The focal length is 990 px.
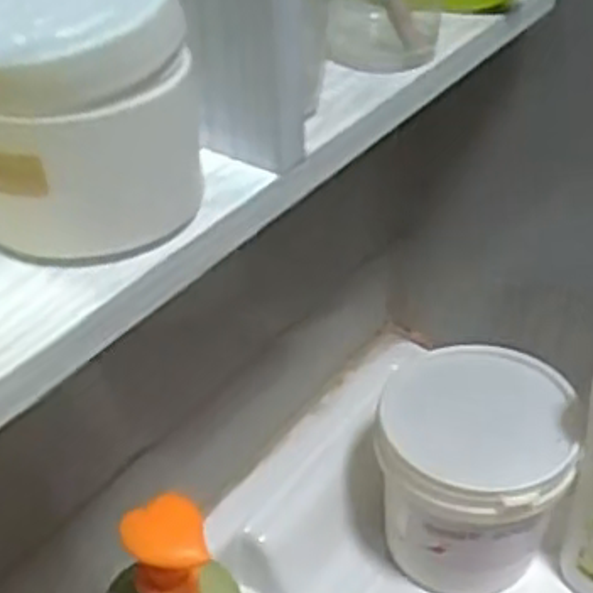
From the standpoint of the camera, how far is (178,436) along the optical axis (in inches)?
28.72

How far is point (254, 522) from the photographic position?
631mm

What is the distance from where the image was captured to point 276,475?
0.662m

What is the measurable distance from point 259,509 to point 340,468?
0.241 ft

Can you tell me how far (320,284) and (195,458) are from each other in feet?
0.522

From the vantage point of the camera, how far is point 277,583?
0.624 meters

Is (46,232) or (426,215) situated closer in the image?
(46,232)

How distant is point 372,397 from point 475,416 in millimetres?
117

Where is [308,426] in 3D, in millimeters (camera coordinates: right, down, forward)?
(8, 91, 693)

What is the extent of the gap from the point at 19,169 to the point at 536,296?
0.422 metres

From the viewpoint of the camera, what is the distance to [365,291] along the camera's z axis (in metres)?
0.751

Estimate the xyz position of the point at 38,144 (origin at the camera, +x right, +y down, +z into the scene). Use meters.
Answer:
(-0.078, -0.046, 0.308)

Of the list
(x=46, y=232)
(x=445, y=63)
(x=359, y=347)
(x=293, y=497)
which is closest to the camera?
(x=46, y=232)

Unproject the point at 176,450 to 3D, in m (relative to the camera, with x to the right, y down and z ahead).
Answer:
(-0.088, 0.113, 0.727)

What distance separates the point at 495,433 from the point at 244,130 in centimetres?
30.4

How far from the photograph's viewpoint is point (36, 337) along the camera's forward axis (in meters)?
0.313

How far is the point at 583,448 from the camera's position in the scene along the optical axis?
0.572 metres

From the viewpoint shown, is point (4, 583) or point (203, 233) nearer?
point (203, 233)

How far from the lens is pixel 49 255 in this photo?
0.333m

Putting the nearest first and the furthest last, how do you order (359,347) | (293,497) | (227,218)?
(227,218) < (293,497) < (359,347)

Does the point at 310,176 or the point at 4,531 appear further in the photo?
the point at 4,531

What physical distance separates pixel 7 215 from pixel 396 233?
0.416 metres

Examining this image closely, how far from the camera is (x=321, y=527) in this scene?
0.658 m
